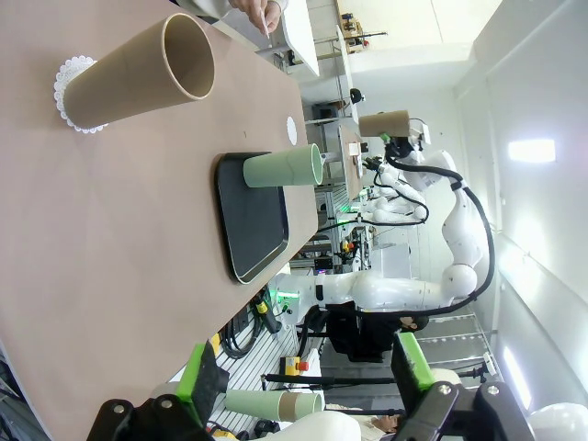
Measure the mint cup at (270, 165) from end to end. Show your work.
Real size ≈ 16.9 cm
Edges: (243, 167), (321, 164)
Size in pixels = √((321 - 243)² + (167 - 164)²) = 78 px
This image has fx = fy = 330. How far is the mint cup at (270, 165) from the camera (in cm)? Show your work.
Depth = focal length × real size / size in pixels = 330 × 16.9 / 78 = 71.5 cm
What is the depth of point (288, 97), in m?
1.080
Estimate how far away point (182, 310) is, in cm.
47.2
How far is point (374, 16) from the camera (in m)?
4.732
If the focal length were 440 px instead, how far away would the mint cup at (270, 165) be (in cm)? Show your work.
Depth = focal length × real size / size in pixels = 440 × 16.9 / 78 = 95.3 cm
